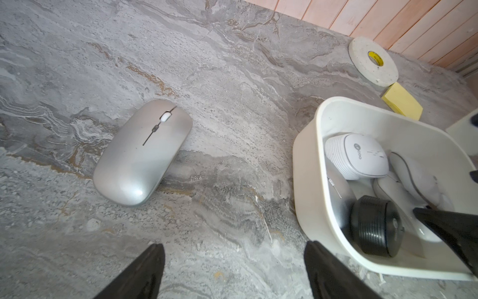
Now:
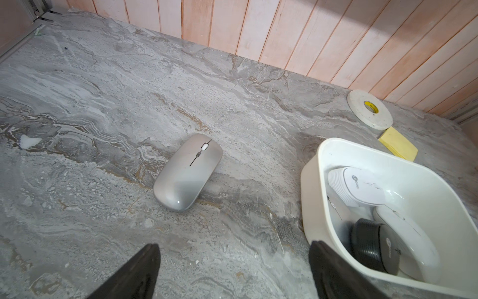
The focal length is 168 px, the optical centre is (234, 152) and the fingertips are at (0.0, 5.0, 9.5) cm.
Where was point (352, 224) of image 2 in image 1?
[353, 202]
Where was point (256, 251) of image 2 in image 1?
[238, 244]
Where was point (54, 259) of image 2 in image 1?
out of view
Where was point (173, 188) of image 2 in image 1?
[123, 175]
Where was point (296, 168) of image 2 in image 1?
[287, 138]
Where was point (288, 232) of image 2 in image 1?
[278, 216]
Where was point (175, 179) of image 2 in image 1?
[125, 162]
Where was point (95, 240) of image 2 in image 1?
[12, 257]
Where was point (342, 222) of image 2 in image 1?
[341, 201]
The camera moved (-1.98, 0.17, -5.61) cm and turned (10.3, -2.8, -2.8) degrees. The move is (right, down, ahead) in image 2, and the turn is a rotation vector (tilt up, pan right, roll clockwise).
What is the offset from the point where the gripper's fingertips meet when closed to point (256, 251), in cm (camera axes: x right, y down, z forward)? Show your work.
Match in image 1: (238, 244)
Lens distortion: small
Corrected for the turn = (238, 244) rotated by (-10.3, 2.8, 2.8) degrees = (241, 289)
Parallax in y = 289 - 251 = 38 px
Pixels from centre = 289 - 152 = 137 px
Depth = (focal length × move down - pixels from centre × move ahead) / parallax = (168 × 0.17 - 137 × (-5.61)) / 38 = (28.56 - (-768.57)) / 38 = 797.13 / 38 = 21.0 cm
Right of the camera ≈ 2.7 cm
Down from the camera ≈ 11.6 cm
Offset = (right, down, depth) - fingertips = (2.7, 11.6, 21.0) - (0.0, 5.0, 9.5) = (2.7, 6.6, 11.5) cm
If I closed now, would that point be between the fingertips? no
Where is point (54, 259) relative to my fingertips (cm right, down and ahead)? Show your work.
Match in image 1: out of view, so can't triangulate
Depth by eye ≈ 16.2 cm
Right of the camera ≈ -17.5 cm
Down from the camera ≈ 9.6 cm
Offset = (right, down, depth) - fingertips = (-17.5, 9.6, 16.2) - (0.0, 5.0, 9.5) = (-17.5, 4.6, 6.7) cm
If I closed now, would that point be between the fingertips? no
